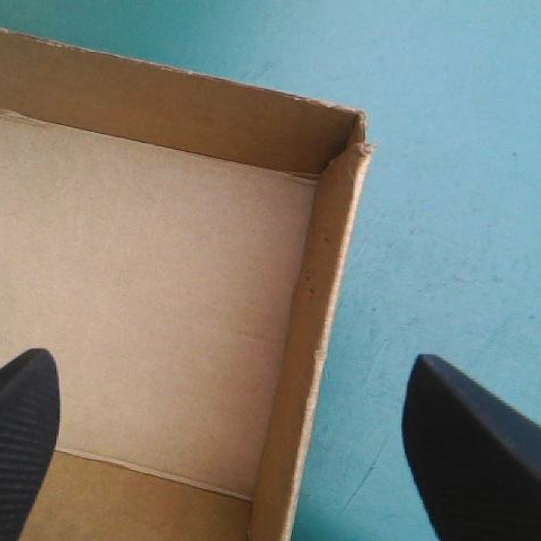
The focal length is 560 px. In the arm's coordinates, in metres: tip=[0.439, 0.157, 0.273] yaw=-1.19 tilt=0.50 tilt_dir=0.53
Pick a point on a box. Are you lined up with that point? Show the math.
Box: pixel (135, 219)
Going straight down, the gripper lands at: (253, 348)
Error right in the image ≈ -0.066 m
Error up in the image ≈ 0.071 m
Image right, in the arm's axes = (cos(yaw), sin(yaw)) = (cos(-1.19), sin(-1.19)) = (0.372, -0.928)
Image up, in the arm's axes = (-sin(yaw), cos(yaw)) = (0.928, 0.372)
Move = error right * image right + error up * image up = -0.066 * (0.372, -0.928) + 0.071 * (0.928, 0.372) = (0.041, 0.088) m
Target = tip + move = (0.439, 0.157) + (0.041, 0.088) = (0.480, 0.245) m
Length of the move = sqrt(0.041^2 + 0.088^2) = 0.097 m
Lined up (within 0.02 m)? 0.097 >= 0.02, so no
